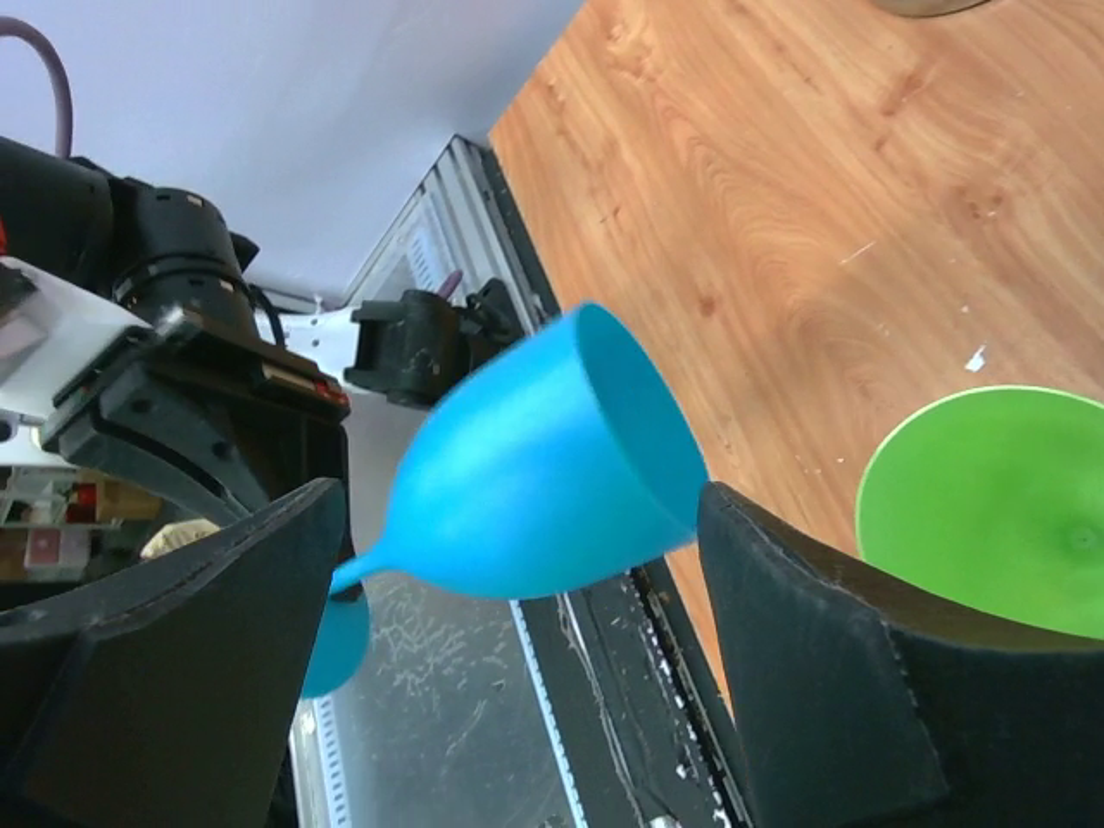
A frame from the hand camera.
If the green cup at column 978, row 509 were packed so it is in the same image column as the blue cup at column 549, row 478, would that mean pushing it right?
no

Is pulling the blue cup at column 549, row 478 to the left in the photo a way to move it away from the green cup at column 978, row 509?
yes

